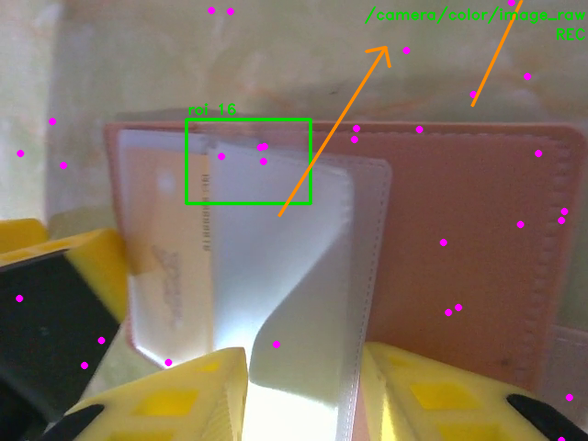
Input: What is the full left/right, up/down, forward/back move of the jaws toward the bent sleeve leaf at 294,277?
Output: 0.2 cm left, 1.5 cm up and 1.6 cm forward
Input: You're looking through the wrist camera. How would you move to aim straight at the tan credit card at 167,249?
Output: 5.1 cm left and 0.5 cm up
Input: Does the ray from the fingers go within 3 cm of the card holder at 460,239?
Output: no
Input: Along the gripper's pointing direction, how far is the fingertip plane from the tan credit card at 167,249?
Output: 5.0 cm
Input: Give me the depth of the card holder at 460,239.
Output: 8.0 cm
